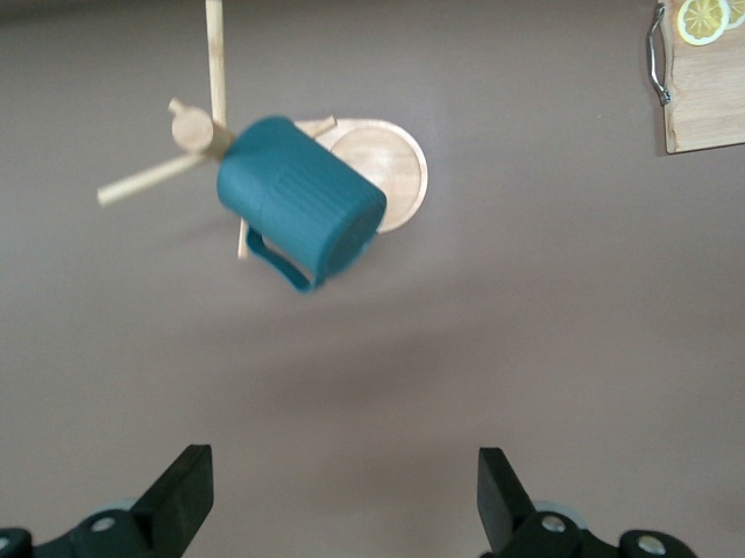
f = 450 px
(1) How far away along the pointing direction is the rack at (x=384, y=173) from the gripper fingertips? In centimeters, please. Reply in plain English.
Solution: Moving straight along its axis, the tool tip reaches the level of the rack at (x=384, y=173) after 40.3 centimeters.
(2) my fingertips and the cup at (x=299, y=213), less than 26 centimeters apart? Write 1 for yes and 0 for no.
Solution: 1
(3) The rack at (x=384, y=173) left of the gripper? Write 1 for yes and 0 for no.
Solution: 0
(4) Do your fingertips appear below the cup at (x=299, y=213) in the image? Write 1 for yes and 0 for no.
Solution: 1.
